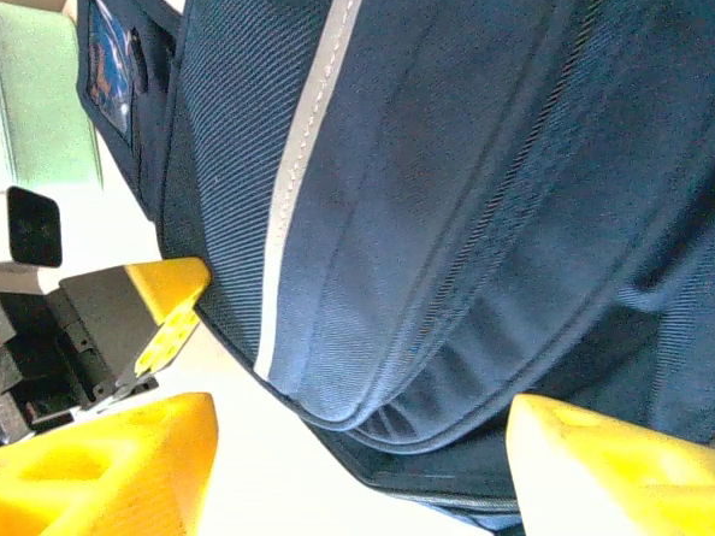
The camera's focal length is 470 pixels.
What lateral offset do the fingertips have to make up to be aligned with the bag at (450, 177)?
A) left: 2 cm
B) right: 2 cm
Answer:
B)
To aim straight at the bag at (450, 177), how far up or down in the tool frame should the gripper travel?
A) up: 3 cm
B) down: 3 cm
Answer:
A)
How far ahead of the fingertips is the bag at (450, 177), measured along the gripper's pointing direction?
A) 5 cm
B) 10 cm
Answer:
A)
